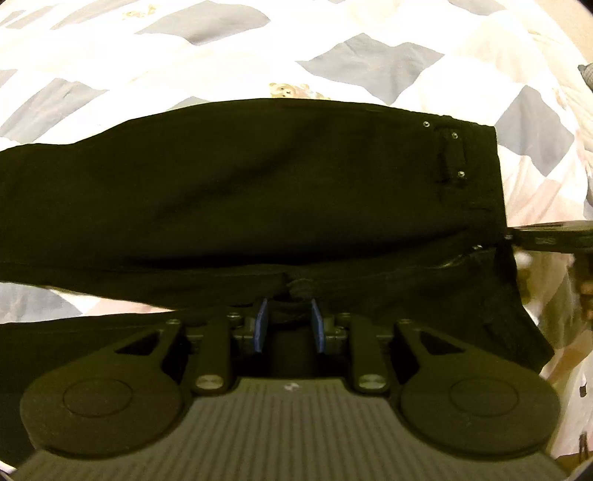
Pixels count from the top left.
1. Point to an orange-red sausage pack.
I can't tell, because I don't see any orange-red sausage pack.
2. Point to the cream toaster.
No cream toaster in view, so I can't say.
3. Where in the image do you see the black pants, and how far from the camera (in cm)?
259,192, 22.2 centimeters
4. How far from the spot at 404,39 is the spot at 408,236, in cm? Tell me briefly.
About 31.9 centimeters.
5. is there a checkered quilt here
Yes.
